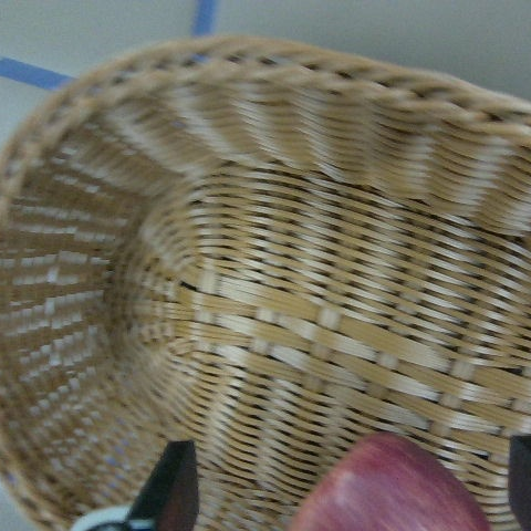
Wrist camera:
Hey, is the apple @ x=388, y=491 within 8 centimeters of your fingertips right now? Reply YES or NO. YES
